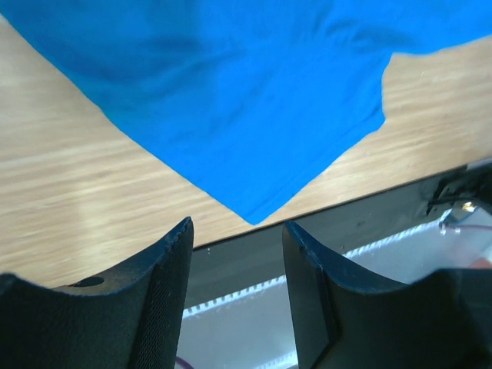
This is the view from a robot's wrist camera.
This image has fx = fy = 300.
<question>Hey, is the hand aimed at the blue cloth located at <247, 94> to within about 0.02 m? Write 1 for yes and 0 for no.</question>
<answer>1</answer>
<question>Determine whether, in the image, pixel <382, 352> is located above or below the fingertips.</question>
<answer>below</answer>
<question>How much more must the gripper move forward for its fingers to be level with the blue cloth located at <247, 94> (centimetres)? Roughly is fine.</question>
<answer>10 cm</answer>
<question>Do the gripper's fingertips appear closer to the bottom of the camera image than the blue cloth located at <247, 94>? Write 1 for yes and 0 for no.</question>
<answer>1</answer>
